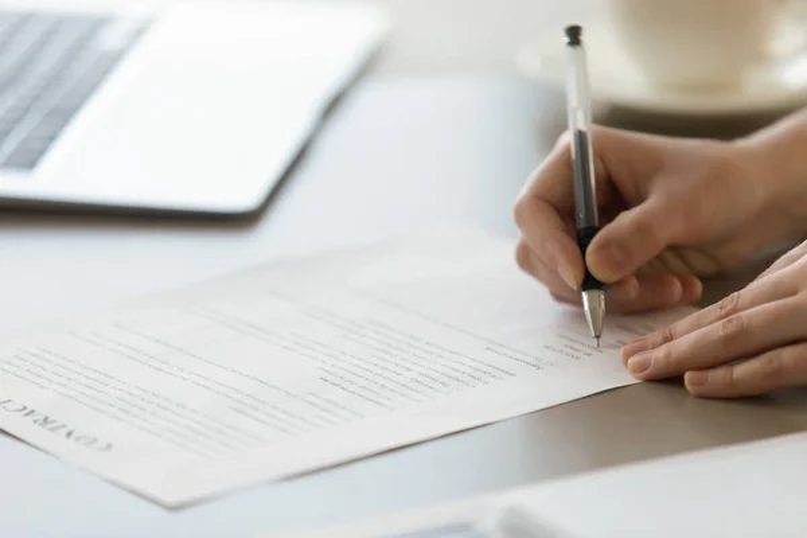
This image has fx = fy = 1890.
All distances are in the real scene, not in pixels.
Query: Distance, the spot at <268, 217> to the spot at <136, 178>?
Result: 7.2 cm
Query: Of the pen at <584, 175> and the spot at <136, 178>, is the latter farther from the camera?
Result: yes
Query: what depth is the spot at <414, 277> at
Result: 85.3 cm
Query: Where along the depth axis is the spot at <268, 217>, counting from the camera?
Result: 92.7 cm
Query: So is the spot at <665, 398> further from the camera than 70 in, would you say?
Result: no
